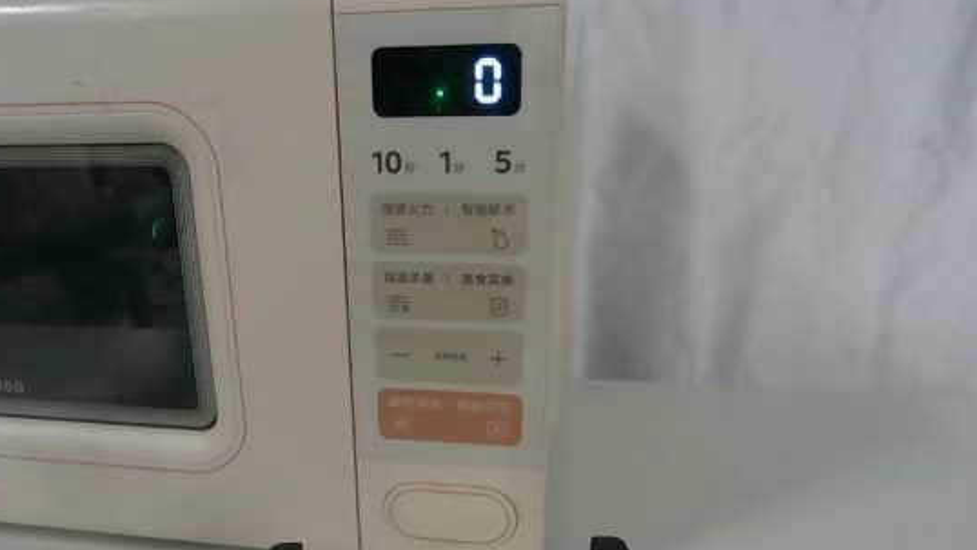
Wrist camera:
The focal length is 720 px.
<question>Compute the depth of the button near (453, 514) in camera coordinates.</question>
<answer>306 mm</answer>
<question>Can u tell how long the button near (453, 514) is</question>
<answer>56 mm</answer>
